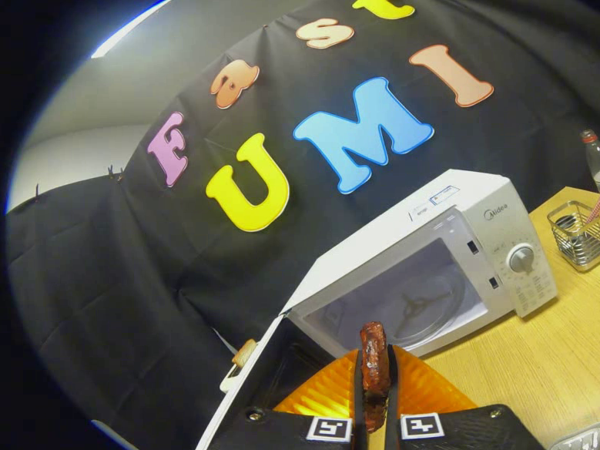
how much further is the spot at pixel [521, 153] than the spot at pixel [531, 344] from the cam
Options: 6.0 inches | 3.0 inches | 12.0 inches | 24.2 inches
12.0 inches
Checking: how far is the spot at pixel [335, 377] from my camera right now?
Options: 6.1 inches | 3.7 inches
3.7 inches
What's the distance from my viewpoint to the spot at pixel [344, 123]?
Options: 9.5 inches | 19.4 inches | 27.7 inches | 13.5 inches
27.7 inches
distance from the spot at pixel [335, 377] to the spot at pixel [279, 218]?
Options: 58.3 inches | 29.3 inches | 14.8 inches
29.3 inches
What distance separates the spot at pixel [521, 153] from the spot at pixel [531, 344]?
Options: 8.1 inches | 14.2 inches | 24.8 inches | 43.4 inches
24.8 inches
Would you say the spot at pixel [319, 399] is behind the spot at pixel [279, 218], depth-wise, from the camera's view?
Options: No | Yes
No
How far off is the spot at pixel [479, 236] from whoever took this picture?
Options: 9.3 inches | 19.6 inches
9.3 inches
